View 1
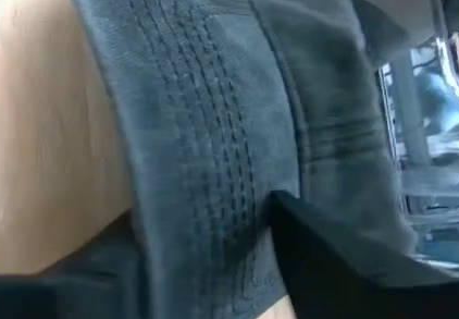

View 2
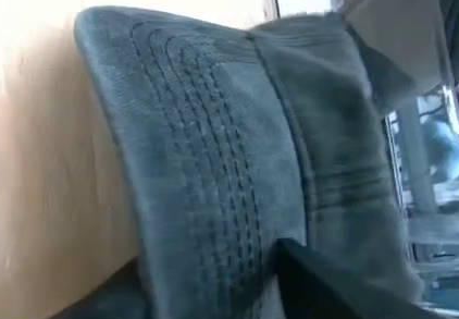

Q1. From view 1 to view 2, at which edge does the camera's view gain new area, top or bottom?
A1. Top

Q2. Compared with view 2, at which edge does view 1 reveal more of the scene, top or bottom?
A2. Bottom

